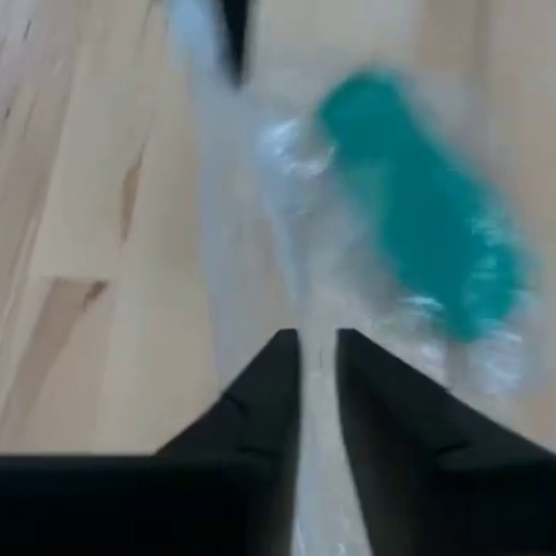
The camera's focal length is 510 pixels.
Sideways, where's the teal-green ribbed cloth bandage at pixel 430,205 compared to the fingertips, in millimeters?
63 mm to the right or so.
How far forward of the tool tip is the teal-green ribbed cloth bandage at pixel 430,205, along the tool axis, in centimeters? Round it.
Still 14 cm.
